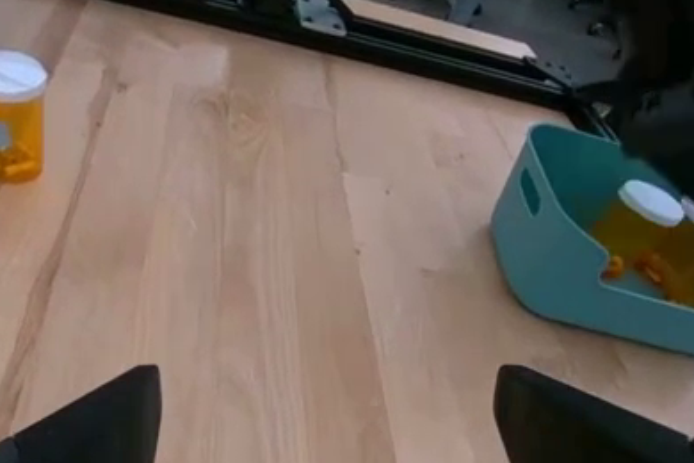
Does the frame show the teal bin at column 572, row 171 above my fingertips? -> yes
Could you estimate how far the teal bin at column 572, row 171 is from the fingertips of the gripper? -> 41.9 centimetres
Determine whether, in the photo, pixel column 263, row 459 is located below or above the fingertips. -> below
